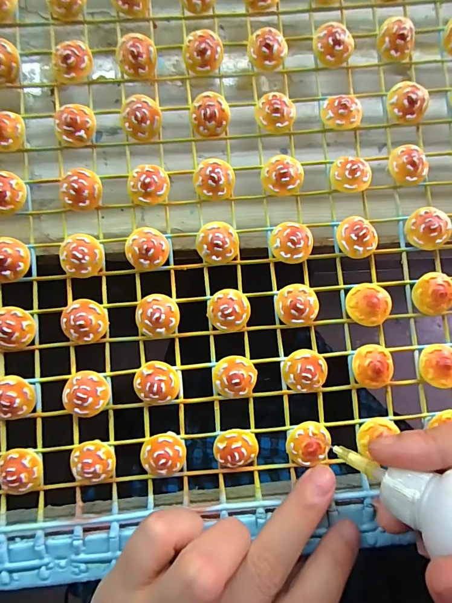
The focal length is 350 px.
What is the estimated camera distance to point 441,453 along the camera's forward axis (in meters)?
0.113

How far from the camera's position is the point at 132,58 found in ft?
0.542

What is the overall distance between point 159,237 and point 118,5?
0.117m

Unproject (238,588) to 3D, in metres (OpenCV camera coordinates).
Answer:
(0.005, 0.105, 0.126)

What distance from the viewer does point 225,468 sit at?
0.517ft

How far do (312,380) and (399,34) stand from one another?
0.172 m

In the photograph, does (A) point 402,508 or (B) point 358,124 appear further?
(B) point 358,124

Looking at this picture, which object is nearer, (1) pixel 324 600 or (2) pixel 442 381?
(1) pixel 324 600

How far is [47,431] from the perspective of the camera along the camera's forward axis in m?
0.161

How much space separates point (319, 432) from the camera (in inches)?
6.10

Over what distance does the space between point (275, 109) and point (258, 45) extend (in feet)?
0.111

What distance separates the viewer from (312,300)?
0.161 m

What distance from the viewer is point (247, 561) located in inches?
5.12

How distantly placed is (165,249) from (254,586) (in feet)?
0.457

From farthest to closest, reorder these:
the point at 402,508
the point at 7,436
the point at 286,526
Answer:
1. the point at 7,436
2. the point at 286,526
3. the point at 402,508

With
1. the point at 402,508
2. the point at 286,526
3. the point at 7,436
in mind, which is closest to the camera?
the point at 402,508

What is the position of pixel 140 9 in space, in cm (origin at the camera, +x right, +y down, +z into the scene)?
(-4.2, -14.4, 17.1)

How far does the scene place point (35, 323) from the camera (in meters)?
0.161

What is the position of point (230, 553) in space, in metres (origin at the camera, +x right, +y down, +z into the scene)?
(0.002, 0.090, 0.123)

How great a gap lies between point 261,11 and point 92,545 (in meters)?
0.268

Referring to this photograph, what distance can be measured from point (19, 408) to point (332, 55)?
0.730 ft

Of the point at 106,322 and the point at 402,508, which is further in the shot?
the point at 106,322

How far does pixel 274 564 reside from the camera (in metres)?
0.129
